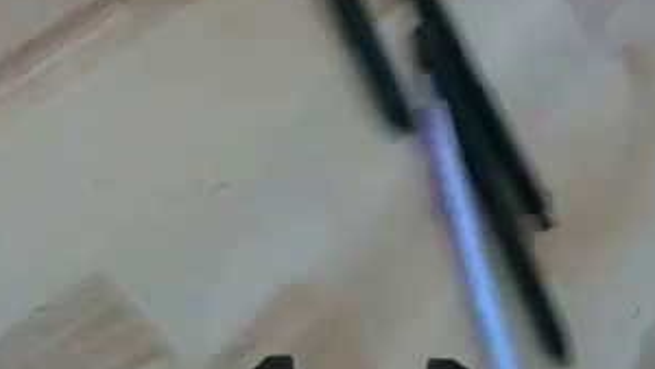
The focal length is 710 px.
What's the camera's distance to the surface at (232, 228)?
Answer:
23.8 centimeters
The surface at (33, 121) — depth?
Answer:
21.1 centimeters
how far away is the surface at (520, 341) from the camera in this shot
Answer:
27.2 centimeters
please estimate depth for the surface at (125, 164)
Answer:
22.4 centimeters
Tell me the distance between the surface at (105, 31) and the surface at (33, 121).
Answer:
4.2 centimeters
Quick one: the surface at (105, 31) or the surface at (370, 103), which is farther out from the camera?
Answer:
The surface at (370, 103)
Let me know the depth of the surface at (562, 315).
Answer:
28.8 centimeters
